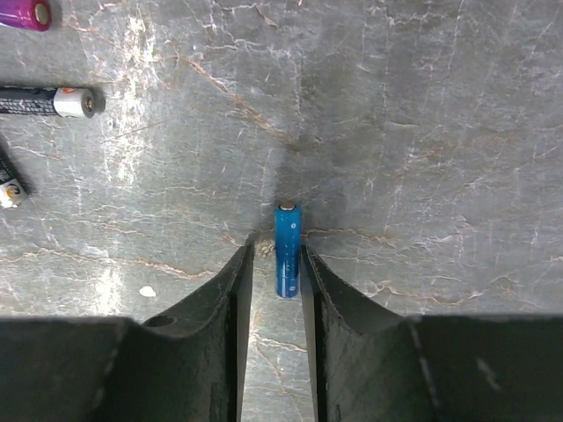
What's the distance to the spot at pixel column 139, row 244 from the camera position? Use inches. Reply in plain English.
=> The spot at pixel column 139, row 244 is at a depth of 5.9 in.
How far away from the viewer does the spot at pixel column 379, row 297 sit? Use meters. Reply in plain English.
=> In this image, the depth of the spot at pixel column 379, row 297 is roughly 0.165 m.
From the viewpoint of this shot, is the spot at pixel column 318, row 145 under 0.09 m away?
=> Nope
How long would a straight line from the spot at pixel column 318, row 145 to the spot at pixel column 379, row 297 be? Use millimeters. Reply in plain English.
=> The distance of the spot at pixel column 318, row 145 from the spot at pixel column 379, row 297 is about 82 mm.
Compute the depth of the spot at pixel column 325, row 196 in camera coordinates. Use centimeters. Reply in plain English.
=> The spot at pixel column 325, row 196 sits 14.1 cm from the camera.
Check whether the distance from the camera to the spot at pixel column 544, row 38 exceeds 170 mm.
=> Nope
